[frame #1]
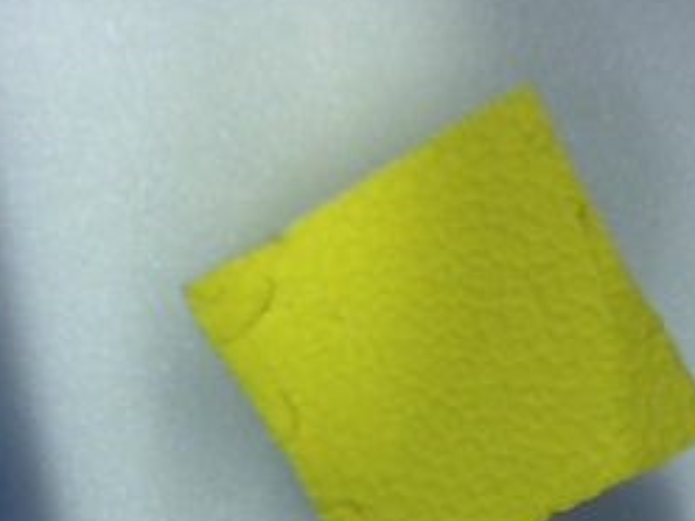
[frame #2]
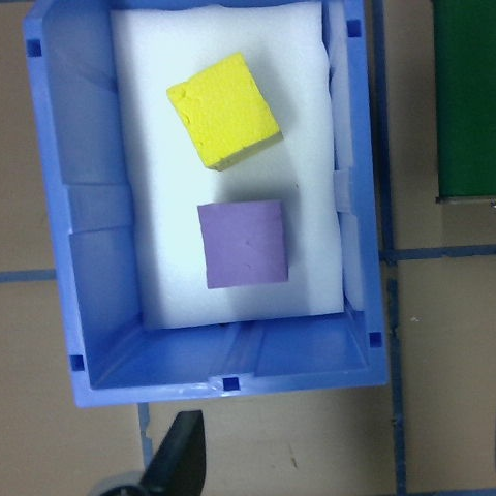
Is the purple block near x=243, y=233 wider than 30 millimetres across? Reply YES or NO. YES
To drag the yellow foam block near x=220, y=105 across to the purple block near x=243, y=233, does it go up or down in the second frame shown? down
